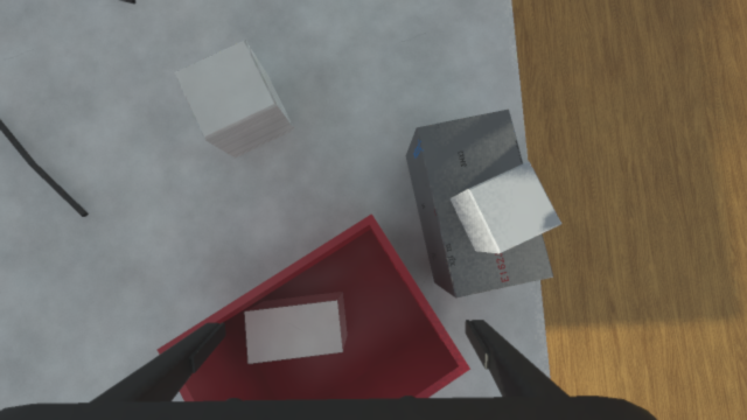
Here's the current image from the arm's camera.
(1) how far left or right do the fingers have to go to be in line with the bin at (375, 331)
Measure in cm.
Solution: Should be 1.3 centimeters right.
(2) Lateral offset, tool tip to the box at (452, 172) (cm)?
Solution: 6.4 centimeters right, more or less.
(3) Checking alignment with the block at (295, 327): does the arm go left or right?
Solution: Left, as far as I can tell.
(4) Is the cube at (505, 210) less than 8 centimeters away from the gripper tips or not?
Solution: nope
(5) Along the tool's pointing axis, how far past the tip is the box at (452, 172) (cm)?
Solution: Still 9.0 centimeters.
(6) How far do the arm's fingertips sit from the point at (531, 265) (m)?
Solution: 0.135 meters in a straight line.
